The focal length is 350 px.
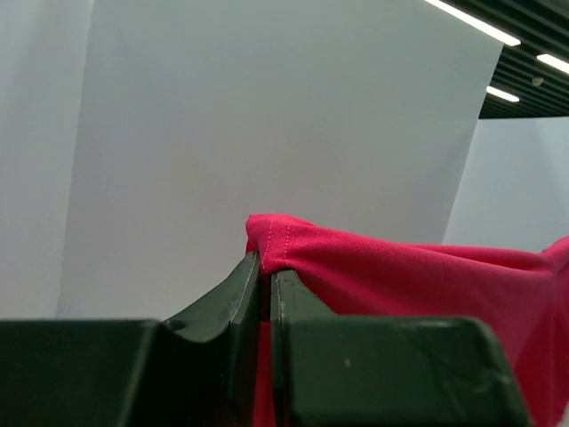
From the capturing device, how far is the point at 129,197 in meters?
0.906

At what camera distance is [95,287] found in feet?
3.056

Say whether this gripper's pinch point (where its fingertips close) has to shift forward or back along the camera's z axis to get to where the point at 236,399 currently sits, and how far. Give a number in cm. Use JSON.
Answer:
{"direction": "back", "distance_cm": 8.2}

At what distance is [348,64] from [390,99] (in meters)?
0.180

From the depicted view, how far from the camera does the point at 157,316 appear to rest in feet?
3.286

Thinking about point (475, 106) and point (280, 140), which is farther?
point (475, 106)

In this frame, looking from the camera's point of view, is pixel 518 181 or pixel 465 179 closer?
pixel 518 181

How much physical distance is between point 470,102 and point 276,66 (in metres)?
0.703

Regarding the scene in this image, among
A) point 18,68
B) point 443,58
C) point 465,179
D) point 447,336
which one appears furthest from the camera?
point 465,179

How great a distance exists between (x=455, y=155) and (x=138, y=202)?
1044 millimetres

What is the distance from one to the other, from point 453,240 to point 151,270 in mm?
1009

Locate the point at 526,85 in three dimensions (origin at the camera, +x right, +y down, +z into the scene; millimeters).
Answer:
(3440, -1863, 4799)

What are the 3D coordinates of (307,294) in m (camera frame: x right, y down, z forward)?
(0.007, 0.021, 0.096)

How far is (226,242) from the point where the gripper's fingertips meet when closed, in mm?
881

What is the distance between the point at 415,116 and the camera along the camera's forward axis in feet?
3.674

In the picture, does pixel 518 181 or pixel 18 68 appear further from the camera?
pixel 518 181

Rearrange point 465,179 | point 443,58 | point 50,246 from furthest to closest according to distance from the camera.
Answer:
1. point 465,179
2. point 443,58
3. point 50,246

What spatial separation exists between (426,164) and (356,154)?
0.903 feet

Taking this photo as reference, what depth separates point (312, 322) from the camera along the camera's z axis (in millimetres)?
35

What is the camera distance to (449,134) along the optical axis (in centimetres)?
117.7

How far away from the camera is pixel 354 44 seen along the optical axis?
3.285 feet

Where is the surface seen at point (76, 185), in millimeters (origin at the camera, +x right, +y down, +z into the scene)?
(-513, -84, 862)

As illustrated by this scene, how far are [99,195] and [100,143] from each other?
130 millimetres

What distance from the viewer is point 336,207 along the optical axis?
1101 mm

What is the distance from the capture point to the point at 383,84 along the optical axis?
1.058 meters

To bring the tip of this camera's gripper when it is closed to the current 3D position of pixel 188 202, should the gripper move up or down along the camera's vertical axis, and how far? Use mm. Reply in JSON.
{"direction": "up", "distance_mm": 63}

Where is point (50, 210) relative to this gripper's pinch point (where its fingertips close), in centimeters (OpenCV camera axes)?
(-52.1, -3.7, 63.6)
